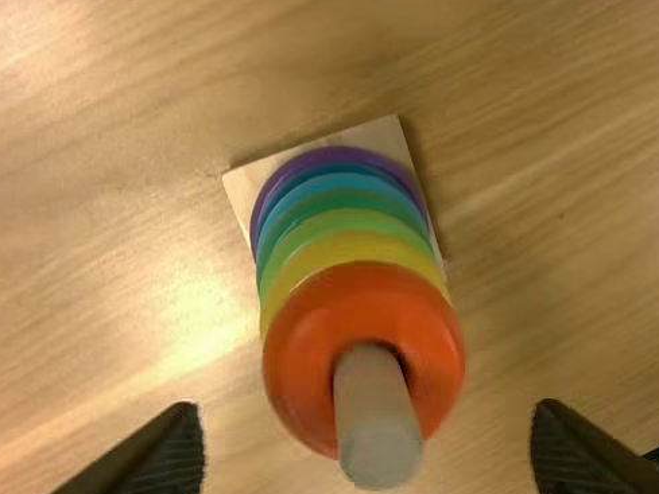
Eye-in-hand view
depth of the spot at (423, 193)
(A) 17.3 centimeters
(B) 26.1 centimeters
B
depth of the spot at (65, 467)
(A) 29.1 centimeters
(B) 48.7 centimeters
A
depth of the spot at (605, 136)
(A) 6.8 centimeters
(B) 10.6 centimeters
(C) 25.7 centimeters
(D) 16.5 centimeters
C
